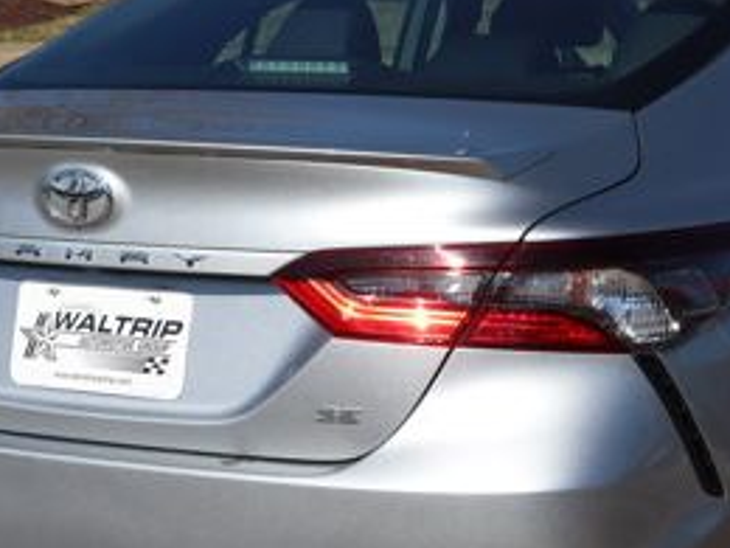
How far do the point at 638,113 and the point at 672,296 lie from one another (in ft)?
1.22

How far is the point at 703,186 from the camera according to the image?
3.56m

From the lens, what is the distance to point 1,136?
12.4 feet

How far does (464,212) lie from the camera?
336 centimetres

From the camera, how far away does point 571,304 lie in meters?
3.31

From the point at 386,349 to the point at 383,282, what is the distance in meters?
0.10

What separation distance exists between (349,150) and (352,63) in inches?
28.1

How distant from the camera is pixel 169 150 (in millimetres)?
3571

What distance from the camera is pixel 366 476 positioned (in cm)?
337

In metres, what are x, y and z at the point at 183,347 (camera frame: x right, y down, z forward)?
(-0.28, 0.11, 3.53)

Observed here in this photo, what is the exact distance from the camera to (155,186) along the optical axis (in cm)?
356

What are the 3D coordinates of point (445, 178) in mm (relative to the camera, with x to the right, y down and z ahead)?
(120, -143, 3394)

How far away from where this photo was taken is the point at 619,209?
3.42m

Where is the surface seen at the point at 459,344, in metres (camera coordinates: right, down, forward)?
(0.14, 0.10, 3.33)

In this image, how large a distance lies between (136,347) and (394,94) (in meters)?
0.64

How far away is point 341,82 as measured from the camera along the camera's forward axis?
156 inches

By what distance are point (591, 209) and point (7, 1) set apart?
23.0m

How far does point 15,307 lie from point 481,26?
40.4 inches
